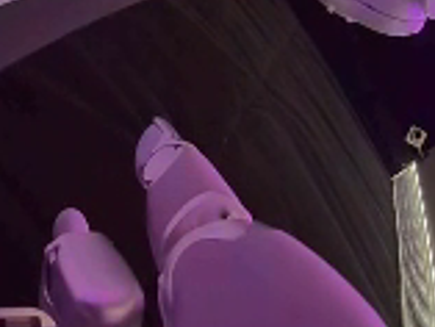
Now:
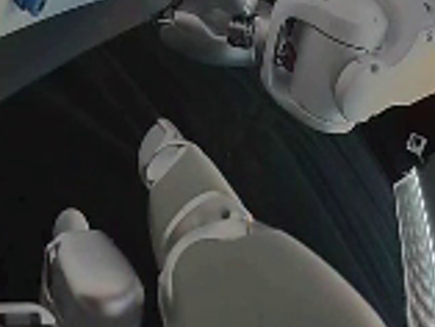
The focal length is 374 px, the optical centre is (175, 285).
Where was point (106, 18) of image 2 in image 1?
out of view
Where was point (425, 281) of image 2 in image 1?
[421, 276]
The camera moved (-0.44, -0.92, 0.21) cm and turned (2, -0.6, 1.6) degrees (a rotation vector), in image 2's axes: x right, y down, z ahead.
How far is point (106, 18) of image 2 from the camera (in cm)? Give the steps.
Match in image 1: out of view, so can't triangulate
Depth ~ 45.0 cm
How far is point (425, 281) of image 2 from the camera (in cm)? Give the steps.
Match in image 1: (421, 276)
Lens distortion: too large to triangulate
Depth ~ 181.6 cm
